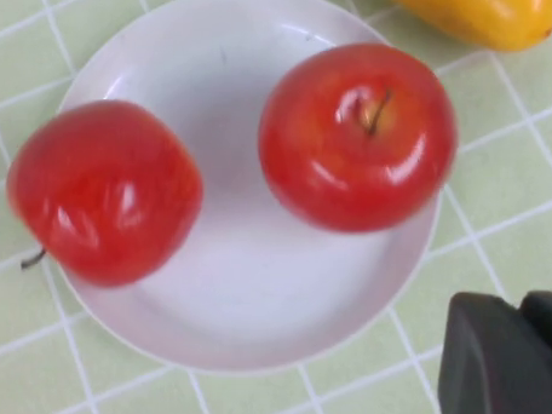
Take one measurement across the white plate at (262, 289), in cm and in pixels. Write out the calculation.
Real size ≈ 19.1 cm
Edges: (170, 2), (294, 362)
Size in the image = √((294 - 170)² + (362 - 2)²) = 381 px
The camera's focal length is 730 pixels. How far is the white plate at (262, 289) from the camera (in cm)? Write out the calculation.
Distance from the camera = focal length · real size / size in the image = 730 · 19.1 / 381 = 36.6 cm
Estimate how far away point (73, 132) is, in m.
0.29
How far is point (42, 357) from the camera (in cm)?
35.3
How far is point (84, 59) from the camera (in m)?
0.40
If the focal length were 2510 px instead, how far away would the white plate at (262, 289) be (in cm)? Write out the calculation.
Distance from the camera = focal length · real size / size in the image = 2510 · 19.1 / 381 = 125.8 cm
